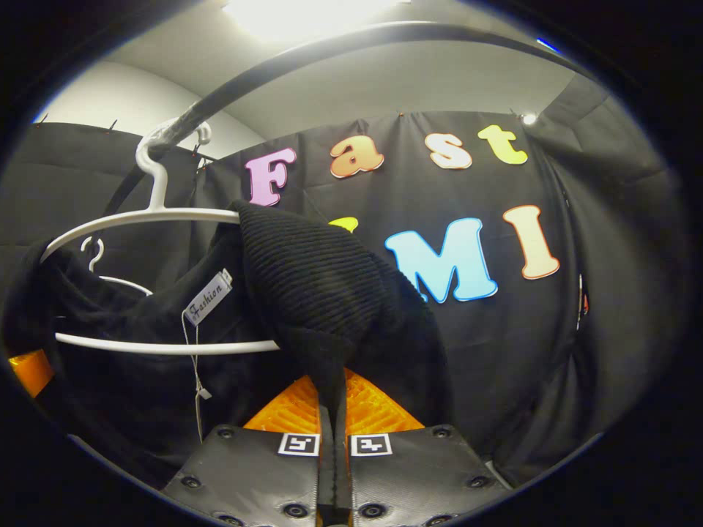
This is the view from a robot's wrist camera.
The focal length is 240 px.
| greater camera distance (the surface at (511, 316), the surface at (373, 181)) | The surface at (373, 181) |
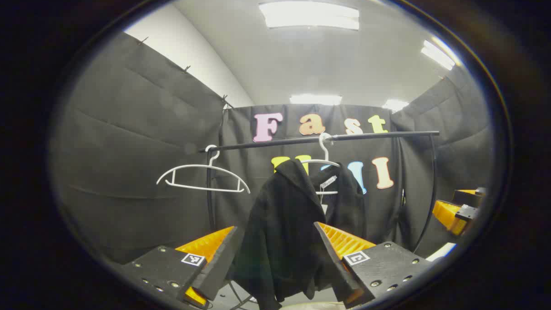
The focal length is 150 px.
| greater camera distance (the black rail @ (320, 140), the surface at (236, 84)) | The surface at (236, 84) |
